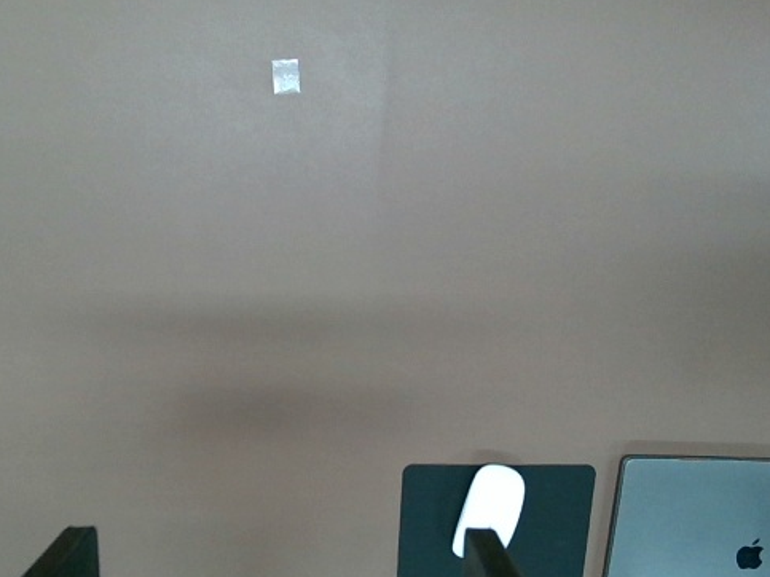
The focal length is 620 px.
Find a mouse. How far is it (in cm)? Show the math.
Location: (491, 509)
Edges: (465, 505), (518, 522)
Apparent size = √((518 − 465)² + (522 − 505)²) = 56 px
True size ≈ 6.1 cm
Distance from the camera = focal length × true size / apparent size = 620 × 6.1 / 56 = 67.5 cm
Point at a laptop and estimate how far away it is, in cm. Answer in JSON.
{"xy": [722, 563], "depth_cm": 67.8}
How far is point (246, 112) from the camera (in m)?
0.568
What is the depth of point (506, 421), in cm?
64.1
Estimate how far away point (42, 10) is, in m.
0.543
